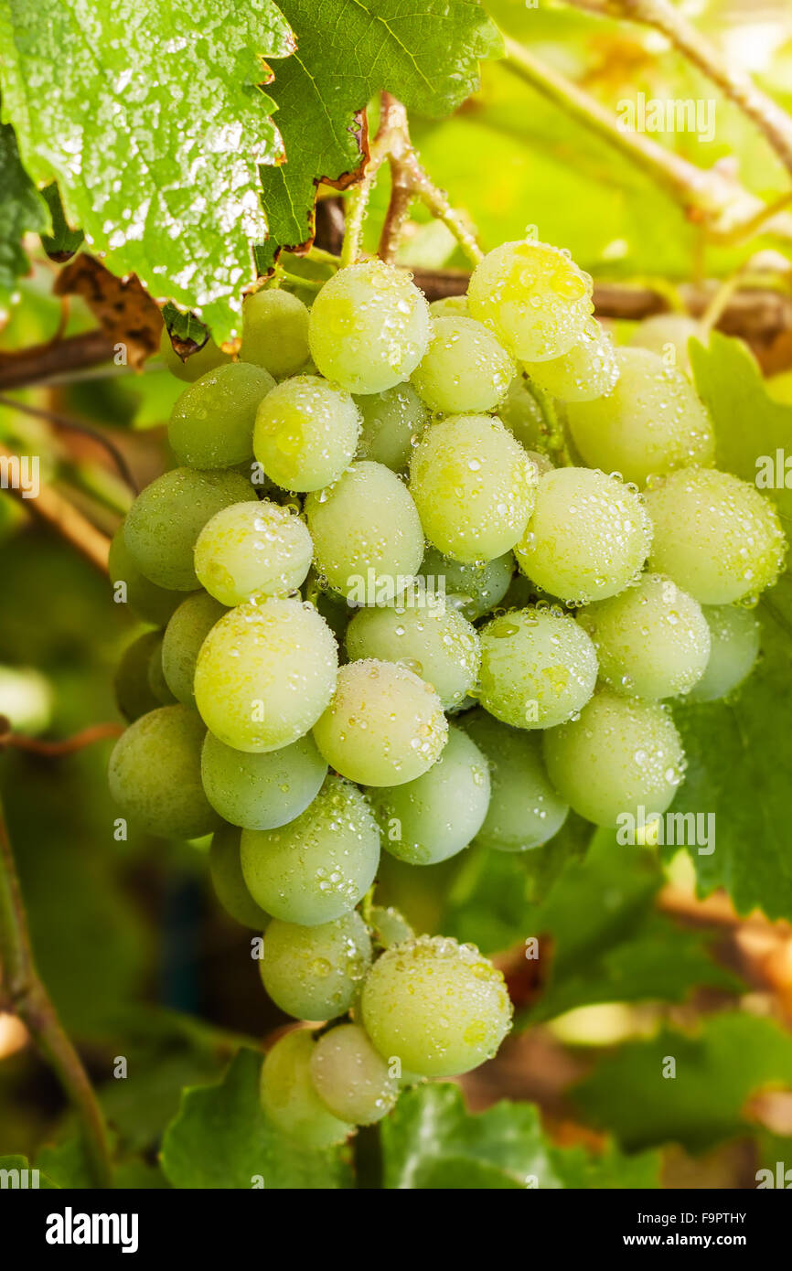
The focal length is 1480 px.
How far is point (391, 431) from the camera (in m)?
0.182
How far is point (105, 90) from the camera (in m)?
0.169
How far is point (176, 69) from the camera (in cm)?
17.1
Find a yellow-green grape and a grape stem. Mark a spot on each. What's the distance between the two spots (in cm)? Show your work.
Yellow-green grape: at (266, 674), depth ~ 16.4 cm
Grape stem: at (400, 191), depth ~ 19.3 cm
Difference across the image ~ 6.4 cm
Depth difference = 19.3 - 16.4 = 2.9 cm
Total distance = sqrt(difference across the image**2 + depth difference**2) = sqrt(6.4**2 + 2.9**2) = 7.0 cm
